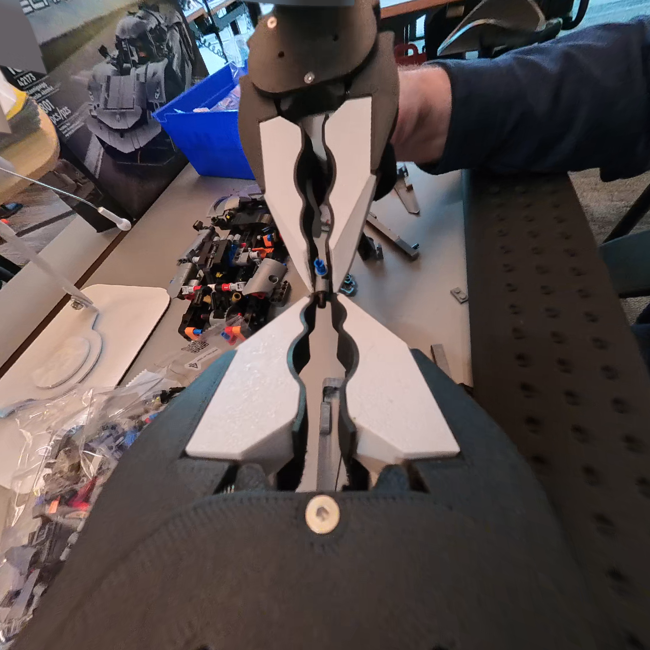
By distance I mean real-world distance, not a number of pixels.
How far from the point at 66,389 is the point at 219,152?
38.3 centimetres

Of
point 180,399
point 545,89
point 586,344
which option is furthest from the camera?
point 545,89

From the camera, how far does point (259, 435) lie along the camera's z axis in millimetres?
67

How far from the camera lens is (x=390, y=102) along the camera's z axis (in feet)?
0.454

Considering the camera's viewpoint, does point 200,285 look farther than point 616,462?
Yes

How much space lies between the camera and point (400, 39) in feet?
5.622

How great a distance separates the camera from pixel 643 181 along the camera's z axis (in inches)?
46.89

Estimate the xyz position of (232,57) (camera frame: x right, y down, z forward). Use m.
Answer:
(-0.891, -2.585, 2.634)

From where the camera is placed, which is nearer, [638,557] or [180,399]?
[180,399]

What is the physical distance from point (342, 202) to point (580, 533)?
205 mm

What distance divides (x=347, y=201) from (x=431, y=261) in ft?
0.543

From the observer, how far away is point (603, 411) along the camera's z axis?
0.528ft

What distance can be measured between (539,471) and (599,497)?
0.087 feet

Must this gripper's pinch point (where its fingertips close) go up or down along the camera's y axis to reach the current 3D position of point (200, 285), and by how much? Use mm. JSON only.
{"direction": "up", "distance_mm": 27}

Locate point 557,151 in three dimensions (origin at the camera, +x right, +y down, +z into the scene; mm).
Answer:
(218, -162, 256)

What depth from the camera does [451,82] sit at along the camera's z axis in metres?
0.224

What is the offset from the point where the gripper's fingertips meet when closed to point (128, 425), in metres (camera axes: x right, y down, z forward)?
(-0.172, 0.103, 0.087)

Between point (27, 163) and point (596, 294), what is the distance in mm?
452

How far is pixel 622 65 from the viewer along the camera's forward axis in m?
0.222

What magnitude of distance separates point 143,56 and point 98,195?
24.9 cm

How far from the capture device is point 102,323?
1.086 feet

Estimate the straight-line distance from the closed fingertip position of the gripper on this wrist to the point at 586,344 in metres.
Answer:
0.181

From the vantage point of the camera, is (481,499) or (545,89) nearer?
(481,499)

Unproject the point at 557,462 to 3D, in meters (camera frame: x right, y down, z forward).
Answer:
(0.130, 0.077, 0.152)

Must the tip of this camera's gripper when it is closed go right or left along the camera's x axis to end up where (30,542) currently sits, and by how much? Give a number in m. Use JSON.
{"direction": "left", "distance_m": 0.218}

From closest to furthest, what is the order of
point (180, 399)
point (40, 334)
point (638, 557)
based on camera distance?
point (180, 399)
point (638, 557)
point (40, 334)

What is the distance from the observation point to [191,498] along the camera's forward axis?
2.17 inches
